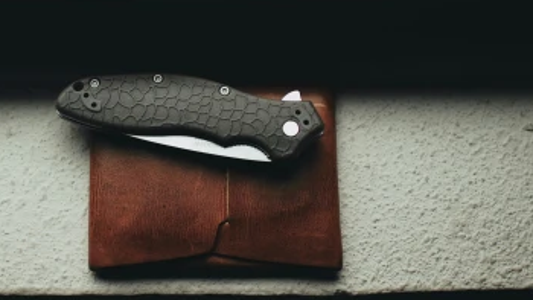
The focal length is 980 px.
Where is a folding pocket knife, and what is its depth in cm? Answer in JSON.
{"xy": [194, 114], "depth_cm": 41.3}
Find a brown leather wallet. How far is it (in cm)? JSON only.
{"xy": [215, 206], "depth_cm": 41.8}
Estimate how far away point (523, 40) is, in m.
0.447
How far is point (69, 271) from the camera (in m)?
0.425
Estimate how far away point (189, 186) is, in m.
0.421
